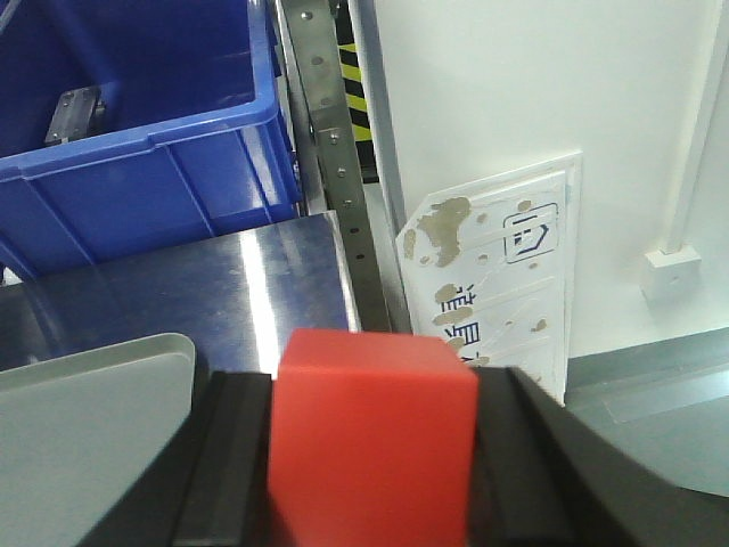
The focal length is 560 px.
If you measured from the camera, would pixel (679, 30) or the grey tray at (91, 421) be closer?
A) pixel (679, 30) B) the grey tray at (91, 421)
B
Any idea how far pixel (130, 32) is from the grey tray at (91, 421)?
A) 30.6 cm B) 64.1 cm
B
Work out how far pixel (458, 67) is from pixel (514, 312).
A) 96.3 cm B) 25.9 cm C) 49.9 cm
C
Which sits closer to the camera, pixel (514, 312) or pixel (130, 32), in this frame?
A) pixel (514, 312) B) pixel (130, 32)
B
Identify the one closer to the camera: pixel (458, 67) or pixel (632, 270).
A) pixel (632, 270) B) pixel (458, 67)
B
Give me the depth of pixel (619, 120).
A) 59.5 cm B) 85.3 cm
B
